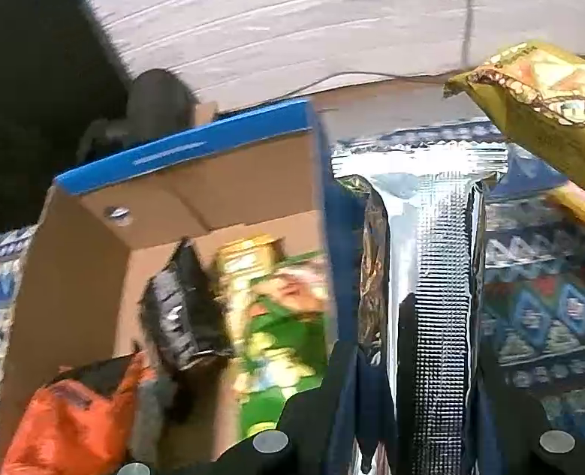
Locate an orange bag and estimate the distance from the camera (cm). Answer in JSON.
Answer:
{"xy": [52, 443], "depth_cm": 19.8}

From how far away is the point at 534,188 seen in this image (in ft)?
1.061

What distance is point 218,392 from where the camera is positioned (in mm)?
318

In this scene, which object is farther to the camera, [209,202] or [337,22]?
[337,22]

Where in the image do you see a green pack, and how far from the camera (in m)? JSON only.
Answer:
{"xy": [278, 331], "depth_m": 0.234}

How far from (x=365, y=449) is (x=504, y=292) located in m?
0.226

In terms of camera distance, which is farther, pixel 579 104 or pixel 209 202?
pixel 209 202

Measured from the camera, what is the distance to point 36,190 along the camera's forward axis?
0.665 metres

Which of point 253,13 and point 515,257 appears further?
point 253,13

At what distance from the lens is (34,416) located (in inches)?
8.18

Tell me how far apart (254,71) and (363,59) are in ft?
0.751

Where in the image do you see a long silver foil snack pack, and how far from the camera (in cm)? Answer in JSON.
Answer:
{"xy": [424, 368], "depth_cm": 9.6}

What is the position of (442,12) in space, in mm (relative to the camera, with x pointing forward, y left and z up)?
(788, -272, 443)

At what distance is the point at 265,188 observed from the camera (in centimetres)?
35.1

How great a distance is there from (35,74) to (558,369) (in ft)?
2.628

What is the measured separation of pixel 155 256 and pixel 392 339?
343 millimetres

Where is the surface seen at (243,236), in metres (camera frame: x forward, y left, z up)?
(0.385, 0.041, 0.001)

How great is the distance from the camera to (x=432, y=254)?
0.333 feet

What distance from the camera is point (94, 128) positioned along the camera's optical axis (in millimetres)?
801

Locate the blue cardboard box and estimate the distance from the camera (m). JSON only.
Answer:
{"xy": [203, 173], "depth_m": 0.336}

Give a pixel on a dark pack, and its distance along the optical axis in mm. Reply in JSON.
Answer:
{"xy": [184, 308], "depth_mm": 308}

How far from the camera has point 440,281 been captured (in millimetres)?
99
